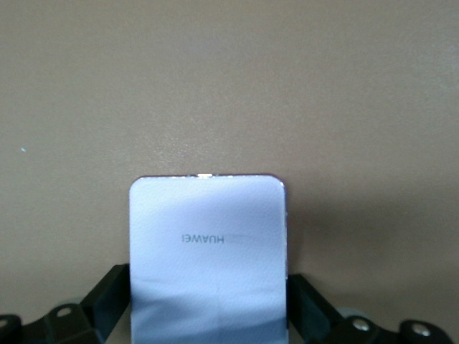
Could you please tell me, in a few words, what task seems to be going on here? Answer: Gripping a flat, pale device
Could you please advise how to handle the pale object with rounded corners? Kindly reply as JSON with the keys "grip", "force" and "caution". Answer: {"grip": "hold it by its two long side edges", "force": "gentle but firm", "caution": "avoid dropping it or scratching its smooth surface"}
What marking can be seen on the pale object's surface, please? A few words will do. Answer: "HUAWEI" lettering, upside down
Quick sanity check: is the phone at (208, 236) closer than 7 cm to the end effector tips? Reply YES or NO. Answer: YES.
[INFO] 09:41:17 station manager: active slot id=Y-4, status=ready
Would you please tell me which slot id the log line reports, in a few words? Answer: Y-4
